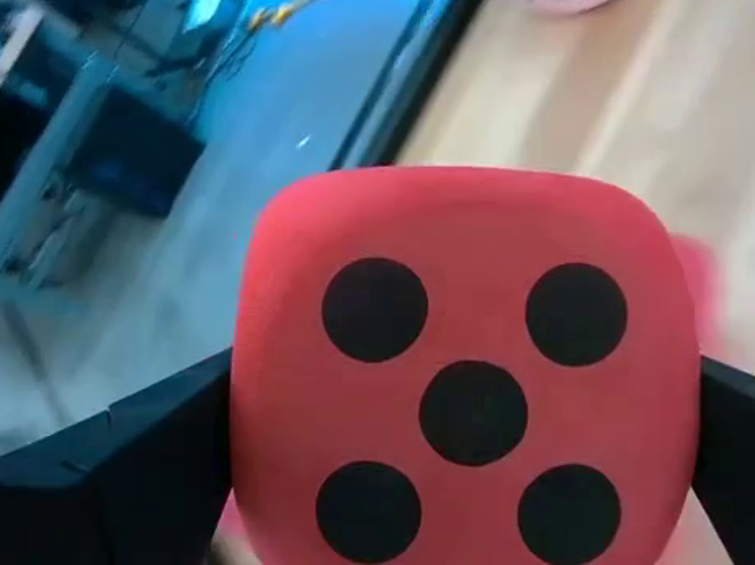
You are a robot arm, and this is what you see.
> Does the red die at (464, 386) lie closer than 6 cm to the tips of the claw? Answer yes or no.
Yes
